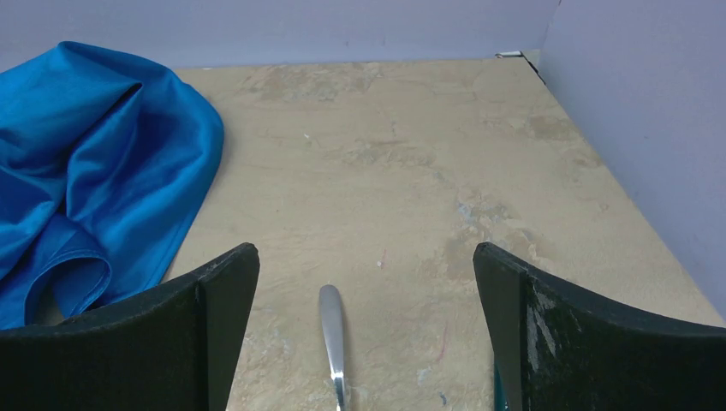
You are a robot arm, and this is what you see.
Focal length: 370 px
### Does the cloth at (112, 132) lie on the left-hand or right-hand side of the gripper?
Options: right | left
left

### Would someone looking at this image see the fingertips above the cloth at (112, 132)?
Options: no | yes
no

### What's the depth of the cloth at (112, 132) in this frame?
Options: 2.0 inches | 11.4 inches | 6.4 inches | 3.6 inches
11.4 inches

